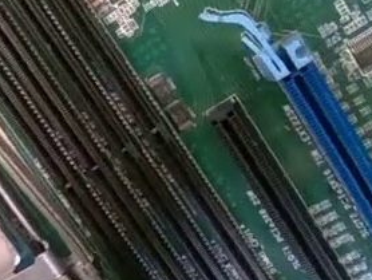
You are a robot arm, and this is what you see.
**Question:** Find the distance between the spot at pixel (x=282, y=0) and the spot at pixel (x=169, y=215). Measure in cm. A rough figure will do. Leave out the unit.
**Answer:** 7

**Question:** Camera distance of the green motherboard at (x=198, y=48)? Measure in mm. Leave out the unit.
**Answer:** 147

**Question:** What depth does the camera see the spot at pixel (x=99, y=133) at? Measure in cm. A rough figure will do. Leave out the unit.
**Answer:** 15

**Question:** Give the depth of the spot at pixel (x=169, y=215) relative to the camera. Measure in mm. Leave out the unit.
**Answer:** 156

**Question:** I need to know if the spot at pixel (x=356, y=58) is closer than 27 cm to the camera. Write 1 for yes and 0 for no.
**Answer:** 1

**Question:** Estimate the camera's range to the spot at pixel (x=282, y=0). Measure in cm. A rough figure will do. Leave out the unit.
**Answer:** 14

